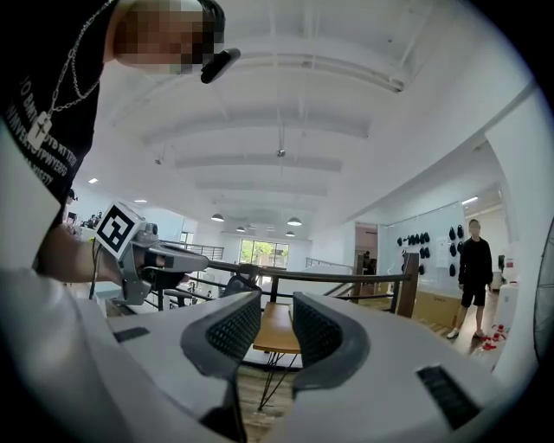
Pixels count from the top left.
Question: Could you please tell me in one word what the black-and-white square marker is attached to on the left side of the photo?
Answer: Gripper

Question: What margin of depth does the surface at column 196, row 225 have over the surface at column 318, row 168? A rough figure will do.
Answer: Approximately 2.0 meters.

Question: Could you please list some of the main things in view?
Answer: Two people, gripper, bench, railing, ceiling lights

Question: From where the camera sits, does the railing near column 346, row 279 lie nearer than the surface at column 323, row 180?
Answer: Yes.

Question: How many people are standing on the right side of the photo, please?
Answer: One person

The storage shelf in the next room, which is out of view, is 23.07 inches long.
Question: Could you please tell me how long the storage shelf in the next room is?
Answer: 23.07 inches

